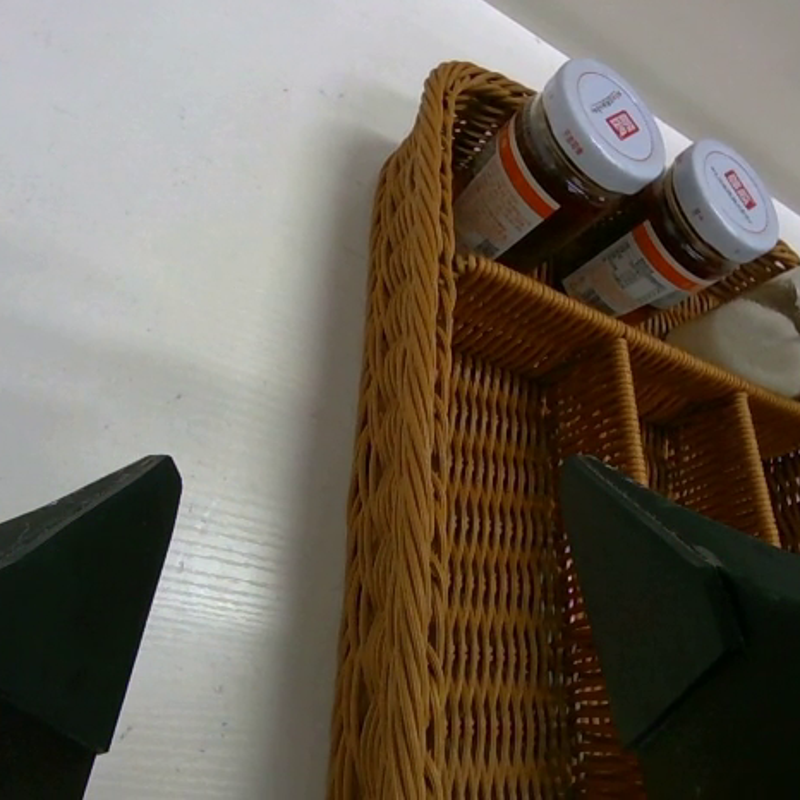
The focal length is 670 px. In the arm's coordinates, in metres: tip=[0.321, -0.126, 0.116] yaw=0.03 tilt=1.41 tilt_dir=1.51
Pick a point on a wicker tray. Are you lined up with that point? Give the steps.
Wicker tray: at (471, 692)
Spot straight below the gripper: (216, 573)
Error right in the image ≈ 0.099 m
Error up in the image ≈ -0.033 m
Image right, in the arm's axes = (cos(yaw), sin(yaw)) = (cos(0.03), sin(0.03)) = (1.000, 0.030)
Image up, in the arm's axes = (-sin(yaw), cos(yaw)) = (-0.030, 1.000)
Move = error right × image right + error up × image up = 0.099 × (1.000, 0.030) + (-0.033) × (-0.030, 1.000) = (0.100, -0.030) m
Goal = tip + move = (0.321, -0.126) + (0.100, -0.030) = (0.421, -0.156) m
Distance to move = √(0.100² + (-0.030)²) = 0.104 m
Lined up (within 0.02 m)? 0.104 ≥ 0.02, so no
